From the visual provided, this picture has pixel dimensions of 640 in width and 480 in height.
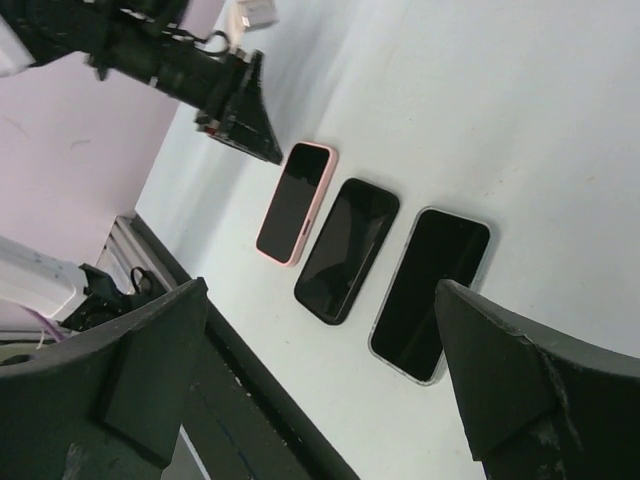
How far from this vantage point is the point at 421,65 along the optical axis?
0.415 metres

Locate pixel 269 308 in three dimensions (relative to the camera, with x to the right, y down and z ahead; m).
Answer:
(-0.068, 0.082, 0.485)

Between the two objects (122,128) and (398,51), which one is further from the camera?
(122,128)

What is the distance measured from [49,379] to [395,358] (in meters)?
0.323

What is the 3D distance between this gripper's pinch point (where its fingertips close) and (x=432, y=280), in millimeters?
221

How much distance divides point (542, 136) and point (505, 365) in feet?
0.965

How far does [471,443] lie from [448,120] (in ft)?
1.085

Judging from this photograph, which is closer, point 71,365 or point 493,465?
point 71,365

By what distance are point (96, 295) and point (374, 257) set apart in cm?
37.1

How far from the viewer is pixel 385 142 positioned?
1.392 ft

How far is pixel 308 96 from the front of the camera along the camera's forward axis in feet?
1.706

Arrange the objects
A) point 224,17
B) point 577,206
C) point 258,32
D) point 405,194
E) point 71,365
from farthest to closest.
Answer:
point 224,17, point 258,32, point 405,194, point 577,206, point 71,365

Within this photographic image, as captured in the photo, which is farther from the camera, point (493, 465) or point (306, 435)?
point (306, 435)

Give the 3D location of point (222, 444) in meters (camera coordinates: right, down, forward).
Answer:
(-0.127, 0.251, 0.481)

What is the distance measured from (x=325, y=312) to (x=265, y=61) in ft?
1.349

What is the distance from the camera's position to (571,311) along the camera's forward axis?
0.932ft

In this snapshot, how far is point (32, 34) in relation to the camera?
0.324m

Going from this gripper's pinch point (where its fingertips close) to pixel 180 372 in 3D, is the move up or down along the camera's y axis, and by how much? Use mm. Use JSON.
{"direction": "down", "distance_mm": 23}

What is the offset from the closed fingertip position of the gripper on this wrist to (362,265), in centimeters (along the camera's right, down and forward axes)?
(4.0, 0.7, 24.8)

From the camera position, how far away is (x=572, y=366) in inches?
2.66

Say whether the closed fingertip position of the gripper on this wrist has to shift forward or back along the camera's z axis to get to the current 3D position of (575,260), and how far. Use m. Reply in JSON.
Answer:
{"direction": "forward", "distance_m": 0.140}

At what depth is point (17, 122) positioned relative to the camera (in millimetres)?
640

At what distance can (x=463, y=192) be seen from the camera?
0.357m

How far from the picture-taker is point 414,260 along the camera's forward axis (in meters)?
0.363

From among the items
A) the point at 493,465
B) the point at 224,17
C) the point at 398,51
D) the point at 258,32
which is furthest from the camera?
the point at 224,17

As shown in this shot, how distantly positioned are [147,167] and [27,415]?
2.738 ft

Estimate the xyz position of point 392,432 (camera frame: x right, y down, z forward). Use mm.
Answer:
(62, 172, 352)
